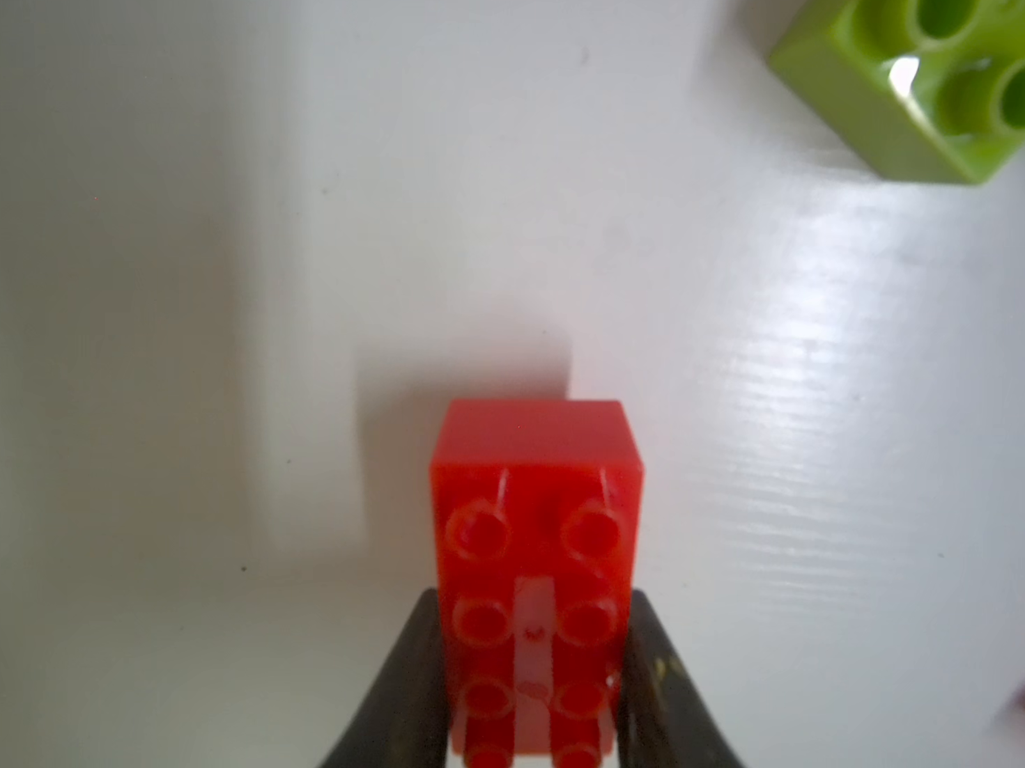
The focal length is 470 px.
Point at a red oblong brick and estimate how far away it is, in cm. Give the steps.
Pixel: (536, 469)
Edge pixels: (437, 584), (631, 584)
Apparent span = 631 - 437 = 194 px
True span ~ 3.0 cm
Distance from the camera = focal length * true span / apparent span = 470 * 3.0 / 194 = 7.3 cm
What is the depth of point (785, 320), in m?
0.092
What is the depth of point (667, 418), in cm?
10.1
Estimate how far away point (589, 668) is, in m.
0.077
